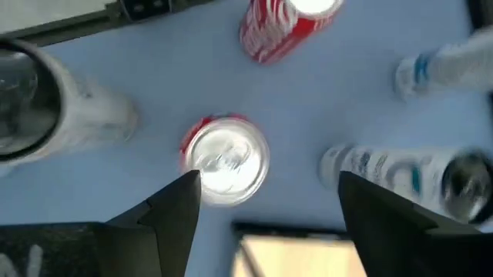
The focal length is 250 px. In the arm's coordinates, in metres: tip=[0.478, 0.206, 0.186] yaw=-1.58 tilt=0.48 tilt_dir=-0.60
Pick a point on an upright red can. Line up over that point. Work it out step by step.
Upright red can: pixel (224, 161)
Spot straight below the gripper: (245, 172)
Gap right in the image: about -0.014 m
Gap up in the image: about 0.007 m
Image right, in the arm's axes = (cos(yaw), sin(yaw)) = (cos(-1.58), sin(-1.58)) = (-0.009, -1.000)
Image up, in the arm's axes = (-sin(yaw), cos(yaw)) = (1.000, -0.009)
Move = gap right * image right + gap up * image up = -0.014 * (-0.009, -1.000) + 0.007 * (1.000, -0.009) = (0.007, 0.014) m
Target = tip + move = (0.478, 0.206) + (0.007, 0.014) = (0.485, 0.220) m
Length of the move = sqrt(0.007^2 + 0.014^2) = 0.016 m
Lined up before the move (within 0.02 m)? 0.016 < 0.02, so yes
